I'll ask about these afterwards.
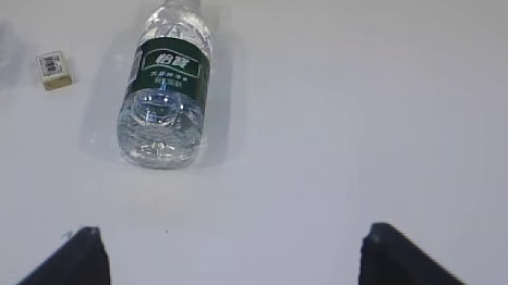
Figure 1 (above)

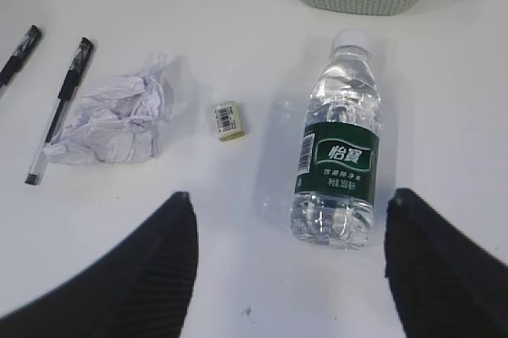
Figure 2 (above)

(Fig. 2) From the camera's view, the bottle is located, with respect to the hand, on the right.
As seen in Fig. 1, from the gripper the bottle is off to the left.
